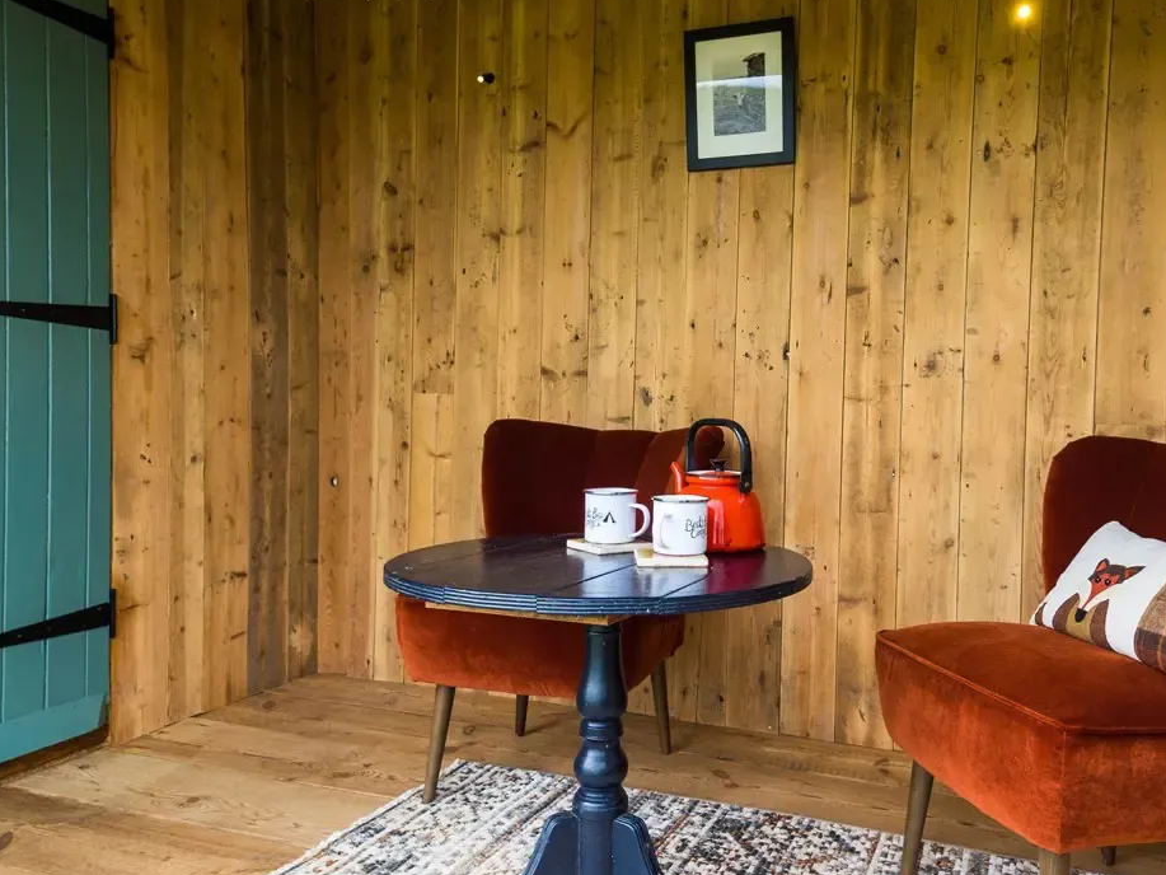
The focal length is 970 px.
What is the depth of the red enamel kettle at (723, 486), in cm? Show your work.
Opposite edges: (704, 417), (724, 552)
Real size ≈ 25.0 cm
Apparent size = sqrt((724 - 704)^2 + (552 - 417)^2) = 136 px
Distance from the camera = focal length * real size / apparent size = 970 * 25.0 / 136 = 178.3 cm
